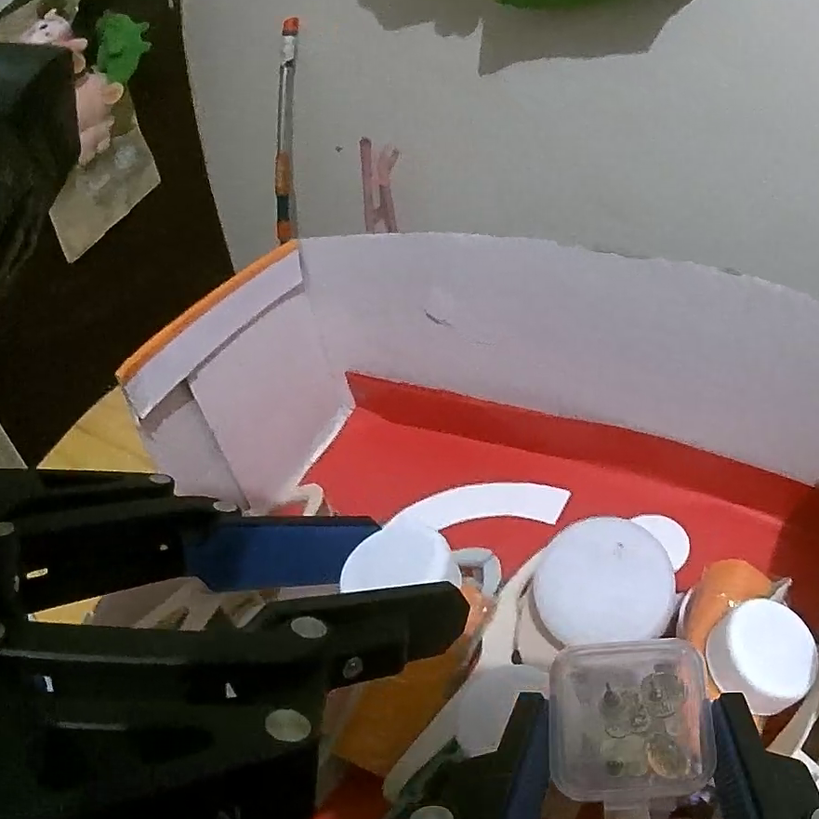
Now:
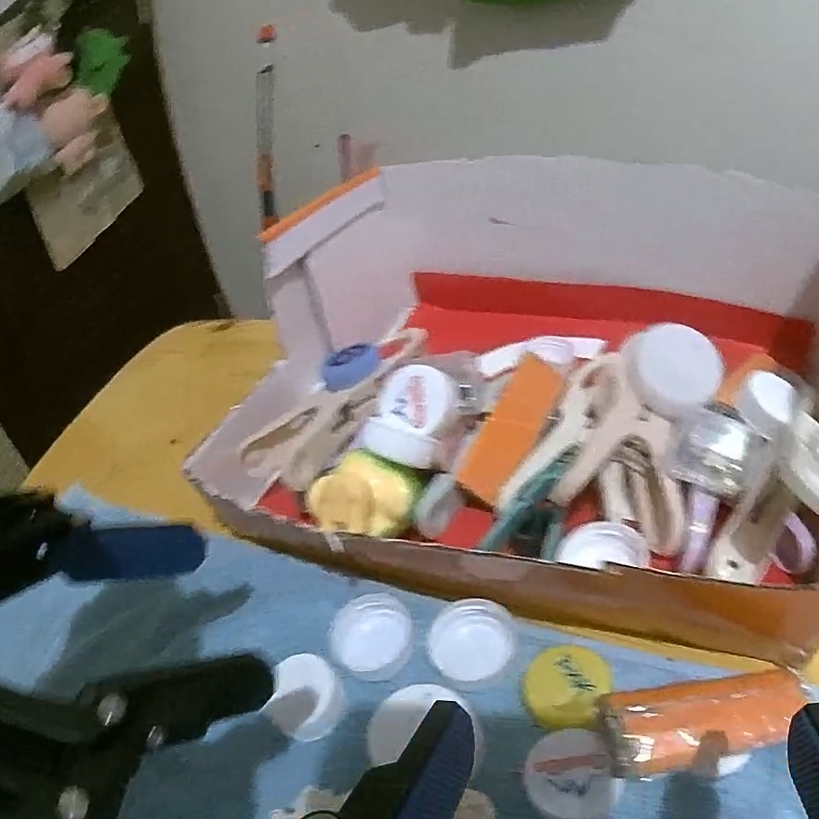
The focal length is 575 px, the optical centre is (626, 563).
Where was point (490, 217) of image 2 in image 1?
[429, 314]
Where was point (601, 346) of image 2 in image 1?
[565, 503]
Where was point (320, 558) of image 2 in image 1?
hidden
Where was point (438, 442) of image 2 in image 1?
hidden
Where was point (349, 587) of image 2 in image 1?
out of view
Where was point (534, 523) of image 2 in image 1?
out of view
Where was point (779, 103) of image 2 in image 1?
out of view
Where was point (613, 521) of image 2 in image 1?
out of view
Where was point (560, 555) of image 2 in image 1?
out of view
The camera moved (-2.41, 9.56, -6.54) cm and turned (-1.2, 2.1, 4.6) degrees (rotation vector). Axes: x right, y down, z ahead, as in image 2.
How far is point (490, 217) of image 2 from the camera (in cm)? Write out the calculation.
In image 1: (429, 314)
Lens distortion: too large to triangulate
Depth by eye ≈ 28.4 cm
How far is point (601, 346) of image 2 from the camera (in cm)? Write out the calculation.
In image 1: (565, 503)
Lens distortion: too large to triangulate
Depth by eye ≈ 31.4 cm
